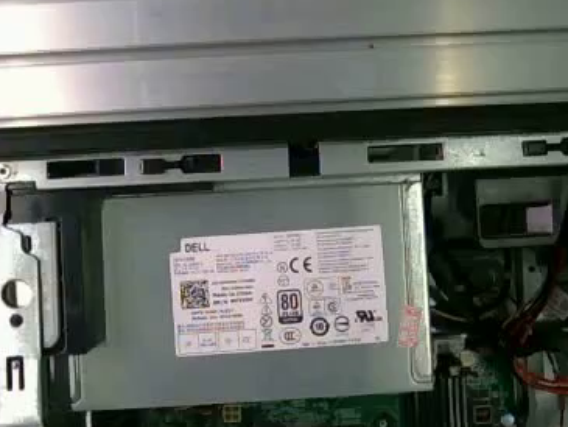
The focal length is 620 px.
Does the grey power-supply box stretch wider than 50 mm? yes
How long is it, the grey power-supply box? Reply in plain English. Measured along its longest side, the grey power-supply box is about 116 mm.
